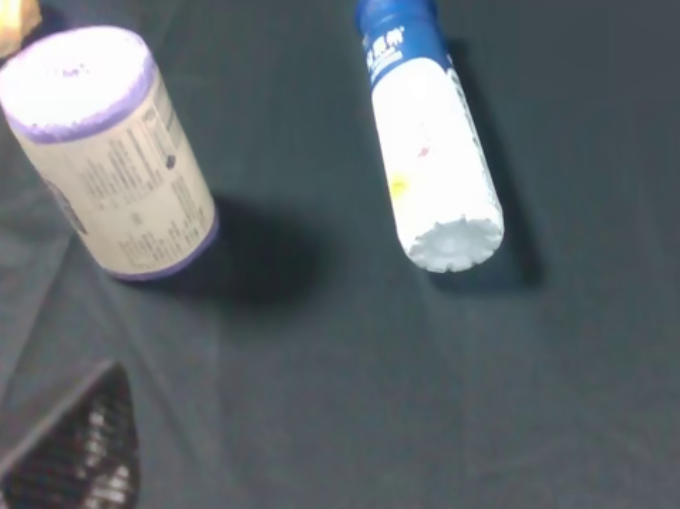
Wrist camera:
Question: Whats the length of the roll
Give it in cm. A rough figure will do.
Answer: Roughly 13 centimetres at its longest.

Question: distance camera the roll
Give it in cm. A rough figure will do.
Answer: 35 centimetres or so.

